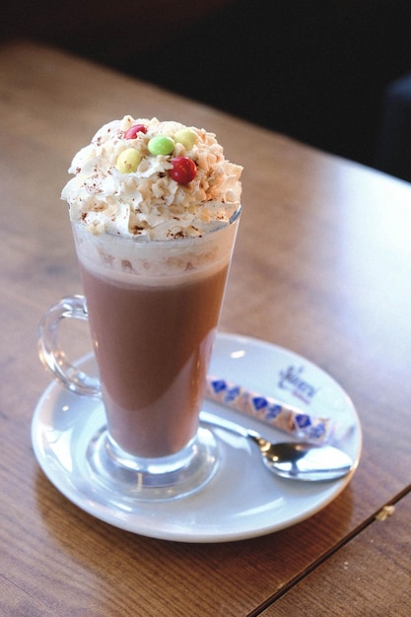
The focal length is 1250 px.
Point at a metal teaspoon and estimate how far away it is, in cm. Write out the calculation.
Location: (291, 454)
Edge pixels: (200, 419), (346, 474)
Size in pixels = √((346 - 200)² + (474 - 419)²) = 156 px
True size ≈ 8.0 cm
Distance from the camera = focal length × true size / size in pixels = 1250 × 8.0 / 156 = 64.1 cm
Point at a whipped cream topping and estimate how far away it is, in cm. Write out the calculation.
Location: (150, 184)
Edge pixels: (69, 180), (240, 184)
Size in pixels = √((240 - 69)² + (184 - 180)²) = 171 px
True size ≈ 7.9 cm
Distance from the camera = focal length × true size / size in pixels = 1250 × 7.9 / 171 = 57.7 cm
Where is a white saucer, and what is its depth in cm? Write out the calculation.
Location: (239, 464)
Edge pixels: (46, 473), (360, 432)
Size in pixels = √((360 - 46)² + (473 - 432)²) = 317 px
True size ≈ 16.3 cm
Distance from the camera = focal length × true size / size in pixels = 1250 × 16.3 / 317 = 64.3 cm
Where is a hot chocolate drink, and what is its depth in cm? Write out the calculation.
Location: (150, 296)
Edge pixels: (144, 497), (153, 118)
Size in pixels = √((153 - 144)² + (497 - 118)²) = 379 px
True size ≈ 18.2 cm
Distance from the camera = focal length × true size / size in pixels = 1250 × 18.2 / 379 = 60.0 cm
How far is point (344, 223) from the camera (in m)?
0.886
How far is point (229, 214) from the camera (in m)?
0.590
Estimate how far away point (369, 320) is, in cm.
77.4
